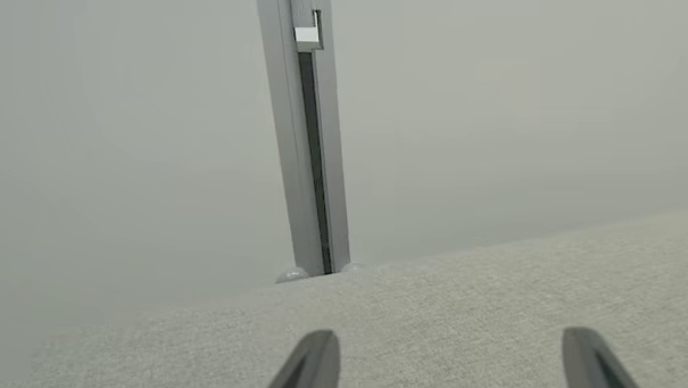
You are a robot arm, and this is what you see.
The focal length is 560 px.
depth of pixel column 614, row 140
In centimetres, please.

Approximately 68.8 centimetres.

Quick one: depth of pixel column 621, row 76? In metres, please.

Approximately 0.666 metres.

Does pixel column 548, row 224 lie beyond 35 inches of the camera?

No.

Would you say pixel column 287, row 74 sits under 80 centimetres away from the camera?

Yes.

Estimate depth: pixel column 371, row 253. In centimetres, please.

Approximately 66.1 centimetres.

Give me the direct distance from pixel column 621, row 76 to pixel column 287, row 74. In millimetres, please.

Approximately 395 millimetres.

